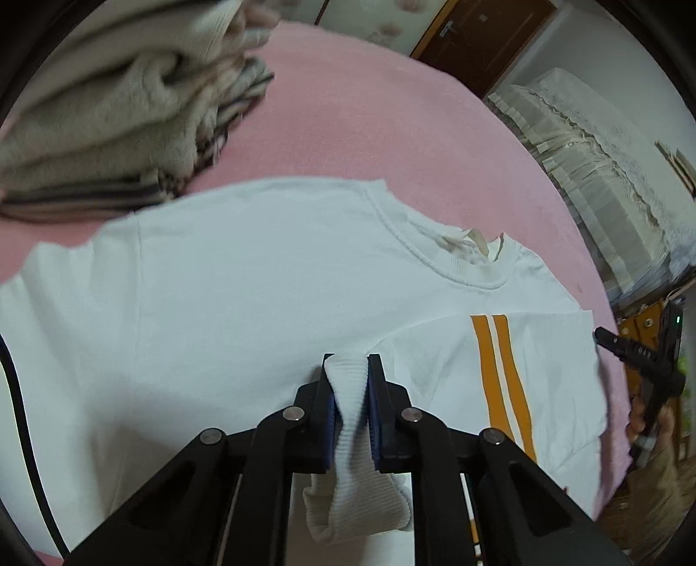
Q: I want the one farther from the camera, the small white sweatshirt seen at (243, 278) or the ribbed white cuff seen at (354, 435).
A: small white sweatshirt
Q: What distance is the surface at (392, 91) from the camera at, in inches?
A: 15.5
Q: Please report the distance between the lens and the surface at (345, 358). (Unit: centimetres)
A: 11.0
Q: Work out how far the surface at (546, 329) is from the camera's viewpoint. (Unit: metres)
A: 0.216
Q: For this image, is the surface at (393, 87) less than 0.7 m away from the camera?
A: Yes
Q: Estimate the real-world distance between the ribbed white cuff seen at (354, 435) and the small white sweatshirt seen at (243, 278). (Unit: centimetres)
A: 8.7
